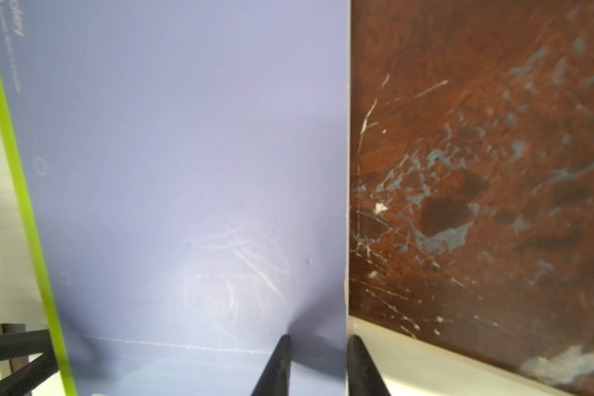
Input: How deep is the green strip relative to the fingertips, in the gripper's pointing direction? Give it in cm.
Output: 0.6
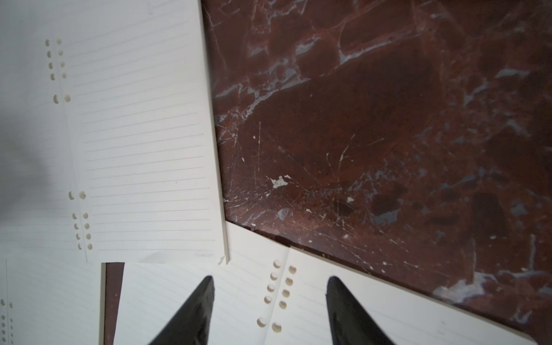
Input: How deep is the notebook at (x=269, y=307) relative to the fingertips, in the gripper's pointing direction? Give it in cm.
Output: 3.0
